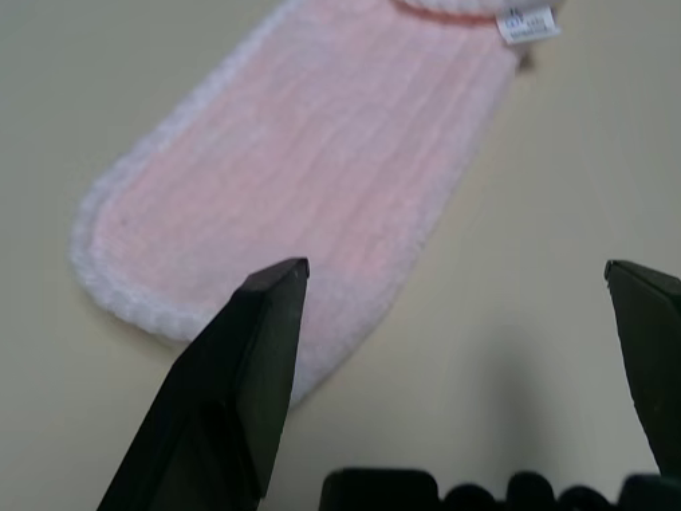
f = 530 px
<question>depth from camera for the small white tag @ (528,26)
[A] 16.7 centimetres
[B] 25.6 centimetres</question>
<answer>[B]</answer>
